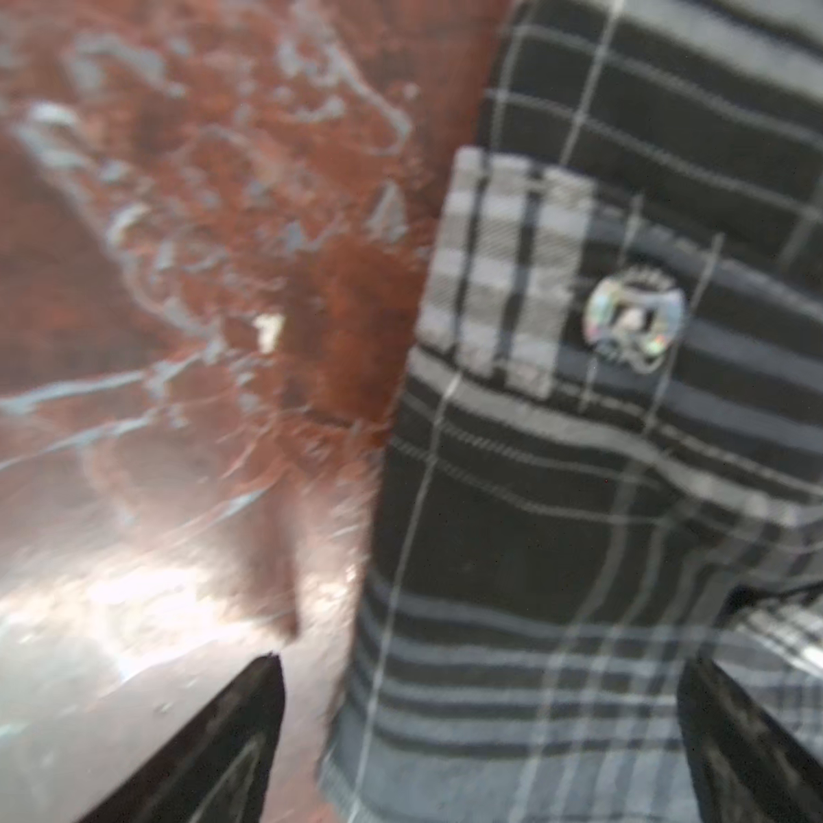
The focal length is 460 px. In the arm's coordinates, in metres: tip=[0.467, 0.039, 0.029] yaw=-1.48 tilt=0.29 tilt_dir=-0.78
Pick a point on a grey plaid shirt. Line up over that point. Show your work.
Grey plaid shirt: at (750, 507)
Where the gripper would land: (483, 677)
Error right in the picture ≈ 0.040 m
Error up in the picture ≈ 0.041 m
Picture right, in the arm's axes = (cos(yaw), sin(yaw)) = (cos(-1.48), sin(-1.48)) = (0.091, -0.996)
Picture up, in the arm's axes = (-sin(yaw), cos(yaw)) = (0.996, 0.091)
Move = error right × picture right + error up × picture up = 0.040 × (0.091, -0.996) + 0.041 × (0.996, 0.091) = (0.044, -0.036) m
Target = tip + move = (0.467, 0.039) + (0.044, -0.036) = (0.511, 0.003) m
Distance to move = √(0.044² + (-0.036)²) = 0.057 m
Lined up already (within 0.02 m)? 0.057 ≥ 0.02, so no
